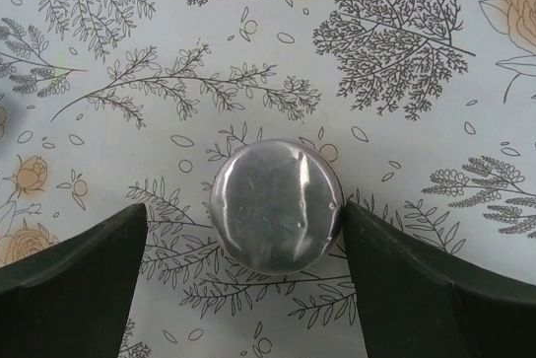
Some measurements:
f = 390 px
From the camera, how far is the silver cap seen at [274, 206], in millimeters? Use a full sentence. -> In camera coordinates, the silver cap seen at [274, 206] has a depth of 146 millimeters.
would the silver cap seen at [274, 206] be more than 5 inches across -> No
